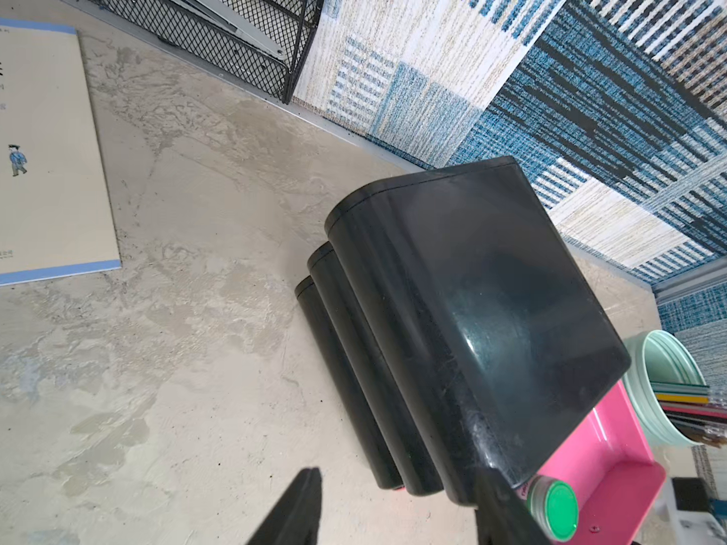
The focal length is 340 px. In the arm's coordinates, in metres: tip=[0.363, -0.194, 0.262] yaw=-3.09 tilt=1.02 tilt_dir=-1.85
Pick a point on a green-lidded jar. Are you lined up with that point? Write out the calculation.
Green-lidded jar: at (546, 495)
Spot straight below the gripper: (273, 480)
Offset right in the picture ≈ 0.150 m
Offset up in the picture ≈ -0.009 m
Picture right, in the arm's axes = (cos(yaw), sin(yaw)) = (cos(-3.09), sin(-3.09)) = (-0.999, -0.052)
Picture up, in the arm's axes = (-sin(yaw), cos(yaw)) = (0.052, -0.999)
Move = offset right · picture right + offset up · picture up = 0.150 · (-0.999, -0.052) + (-0.009) · (0.052, -0.999) = (-0.150, 0.001) m
New position = tip + move = (0.363, -0.194) + (-0.150, 0.001) = (0.213, -0.193) m
Length of the move = √((-0.150)² + 0.001²) = 0.150 m
Lined up (within 0.02 m)? 0.150 ≥ 0.02, so no
